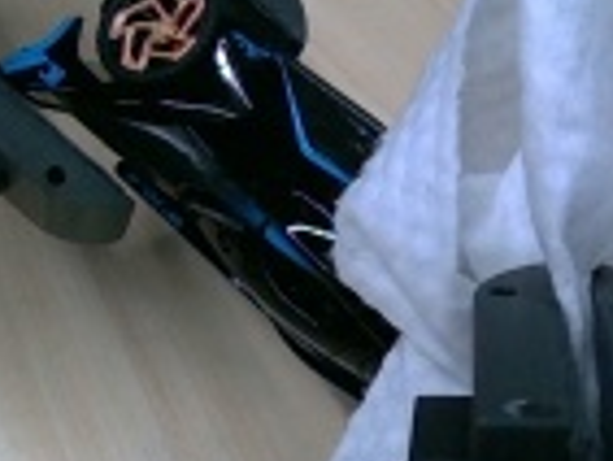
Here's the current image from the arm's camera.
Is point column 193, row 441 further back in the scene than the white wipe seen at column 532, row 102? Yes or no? Yes.
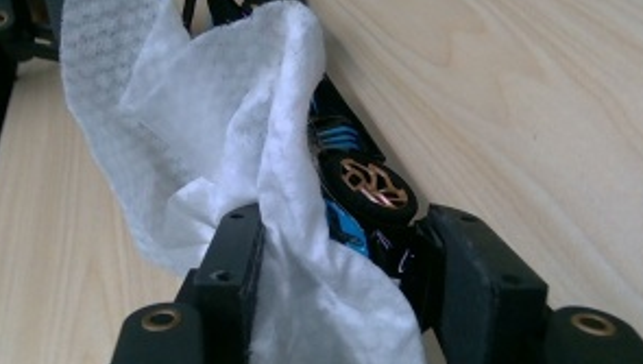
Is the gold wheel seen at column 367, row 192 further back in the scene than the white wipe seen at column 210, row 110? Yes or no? No.
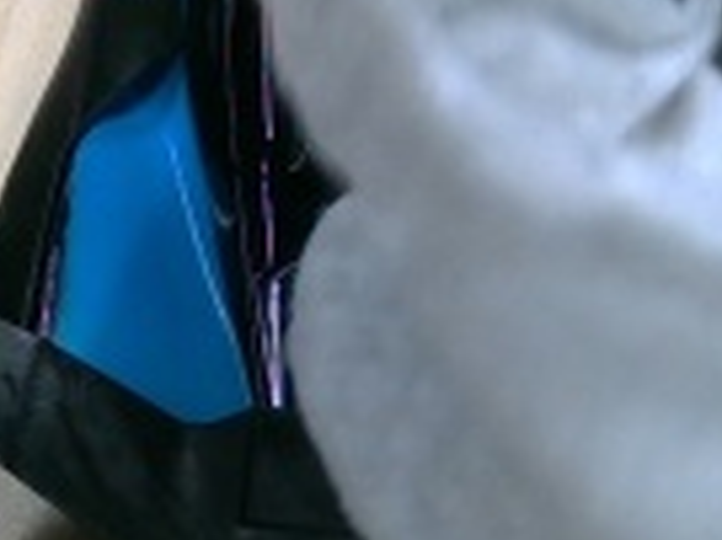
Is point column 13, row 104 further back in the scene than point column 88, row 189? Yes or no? Yes.
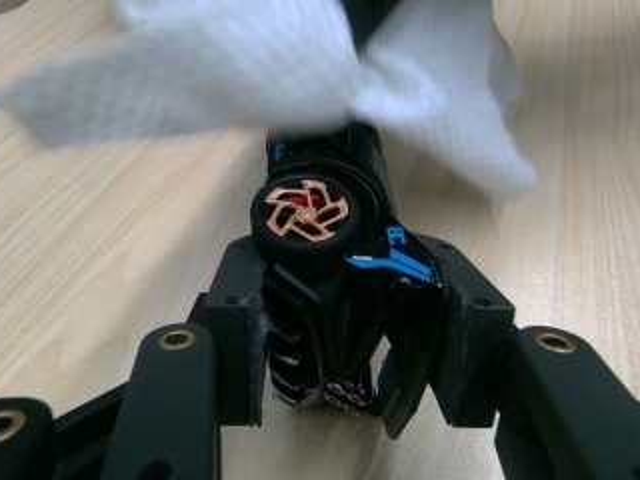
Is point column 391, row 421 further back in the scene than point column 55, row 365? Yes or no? No.
